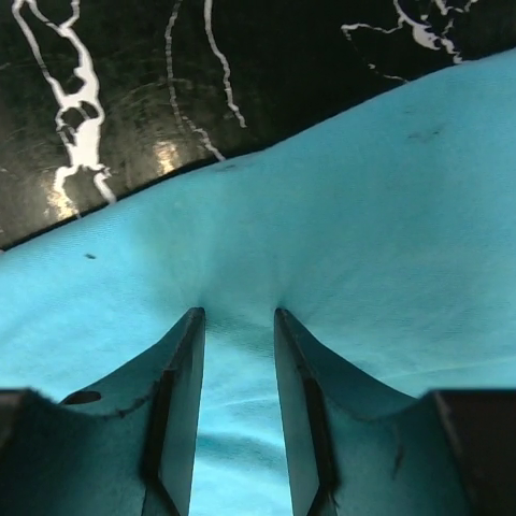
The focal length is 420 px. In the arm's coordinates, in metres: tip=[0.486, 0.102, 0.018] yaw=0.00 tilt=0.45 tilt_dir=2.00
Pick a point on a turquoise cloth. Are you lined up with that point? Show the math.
Turquoise cloth: pixel (414, 225)
Spot straight below the gripper: (238, 315)
Gap right in the image ≈ 0.054 m
Gap up in the image ≈ 0.038 m
Image right, in the arm's axes = (cos(yaw), sin(yaw)) = (cos(0.00), sin(0.00)) = (1.000, 0.000)
Image up, in the arm's axes = (-sin(yaw), cos(yaw)) = (0.000, 1.000)
Move = gap right × image right + gap up × image up = 0.054 × (1.000, 0.000) + 0.038 × (0.000, 1.000) = (0.054, 0.038) m
Target = tip + move = (0.486, 0.102) + (0.054, 0.038) = (0.540, 0.140) m
Length of the move = √(0.054² + 0.038²) = 0.066 m
Lined up (within 0.02 m)? 0.066 ≥ 0.02, so no
